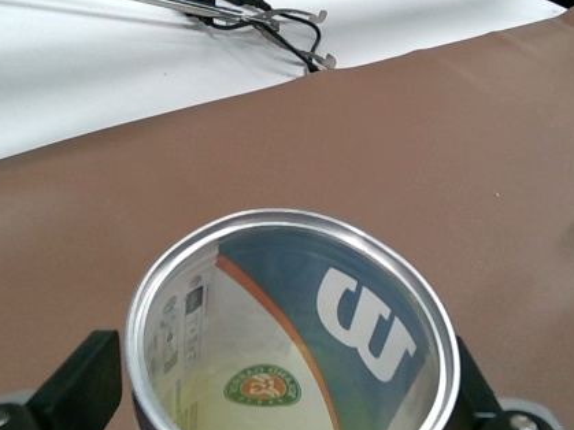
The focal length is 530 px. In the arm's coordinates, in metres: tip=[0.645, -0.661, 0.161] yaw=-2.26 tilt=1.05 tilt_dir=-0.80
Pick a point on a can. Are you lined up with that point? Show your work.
Can: at (292, 352)
Spot straight below the gripper: (269, 401)
Offset right in the picture ≈ 0.005 m
Offset up in the picture ≈ 0.008 m
Picture right, in the arm's axes = (cos(yaw), sin(yaw)) = (cos(-2.26), sin(-2.26)) = (-0.636, -0.772)
Picture up, in the arm's axes = (-sin(yaw), cos(yaw)) = (0.772, -0.636)
Move = offset right · picture right + offset up · picture up = 0.005 · (-0.636, -0.772) + 0.008 · (0.772, -0.636) = (0.003, -0.009) m
Target = tip + move = (0.645, -0.661) + (0.003, -0.009) = (0.648, -0.670) m
Length of the move = √(0.003² + (-0.009)²) = 0.009 m
Lined up (within 0.02 m)? 0.009 < 0.02, so yes
